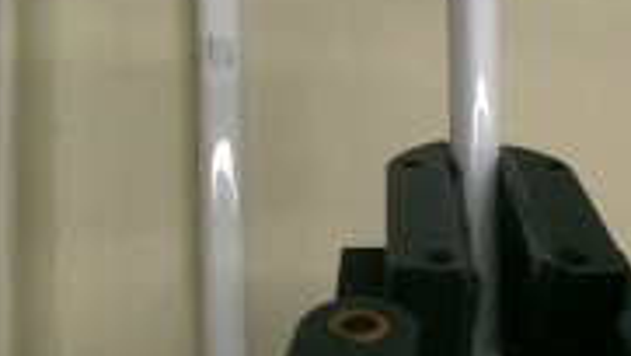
- quick q: the spot at (40,347) under 2 inches from the cam?
- no
- quick q: the spot at (113,165) under 2 inches from the cam?
- no
- quick q: the spot at (489,204) under 3 inches from the cam?
- no
